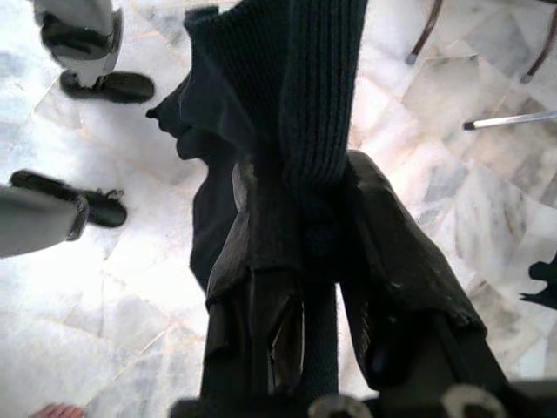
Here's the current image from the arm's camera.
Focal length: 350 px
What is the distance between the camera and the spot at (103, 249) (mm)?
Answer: 800 millimetres
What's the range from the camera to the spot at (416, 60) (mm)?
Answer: 1028 millimetres
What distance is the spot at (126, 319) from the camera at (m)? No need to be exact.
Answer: 0.82 metres
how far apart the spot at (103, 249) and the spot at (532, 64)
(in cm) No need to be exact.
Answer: 141 centimetres
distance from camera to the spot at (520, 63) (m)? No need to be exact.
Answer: 1.14 metres
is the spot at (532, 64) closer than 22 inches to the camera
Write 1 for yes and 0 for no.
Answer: 0
